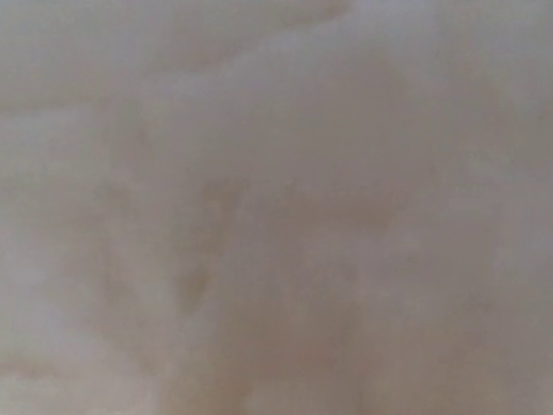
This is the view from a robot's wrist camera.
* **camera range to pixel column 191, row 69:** 95 millimeters
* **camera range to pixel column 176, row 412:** 101 millimeters
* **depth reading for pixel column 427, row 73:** 92 millimeters
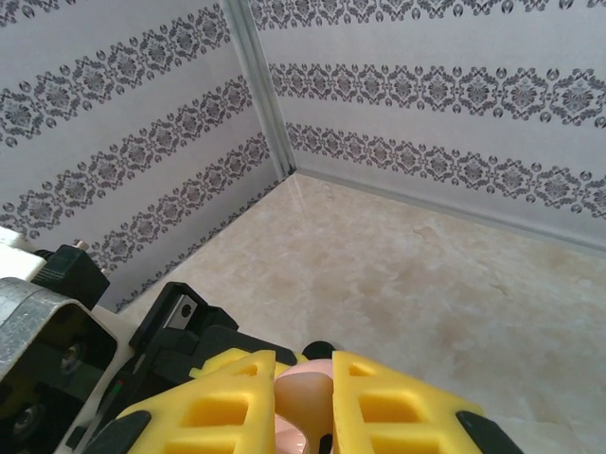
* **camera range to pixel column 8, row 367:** 88 millimeters
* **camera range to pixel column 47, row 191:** 588 millimeters
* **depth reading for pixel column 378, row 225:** 669 millimeters
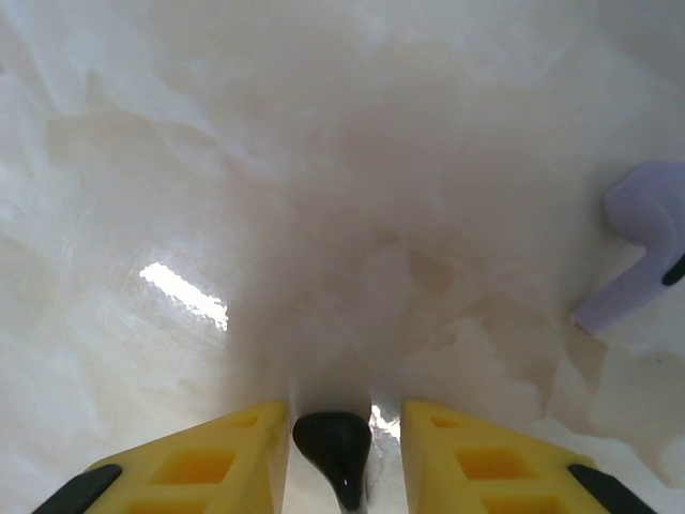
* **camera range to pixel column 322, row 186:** 80 millimeters
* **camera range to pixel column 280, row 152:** 79 millimeters
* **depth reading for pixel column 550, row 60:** 72 millimeters
